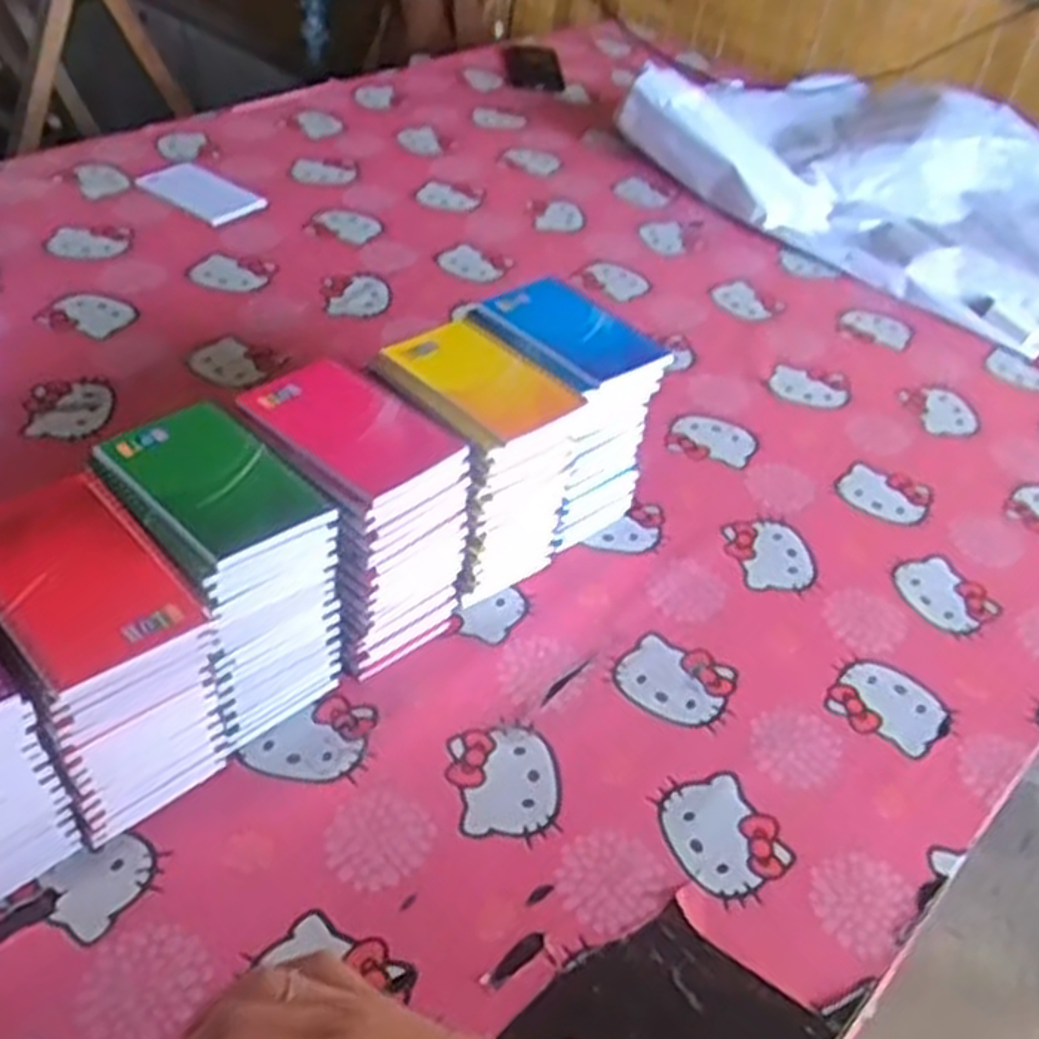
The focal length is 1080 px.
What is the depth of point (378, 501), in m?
0.68
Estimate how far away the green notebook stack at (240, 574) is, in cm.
67.0
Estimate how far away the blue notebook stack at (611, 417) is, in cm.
84.1
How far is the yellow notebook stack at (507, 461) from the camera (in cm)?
78.2
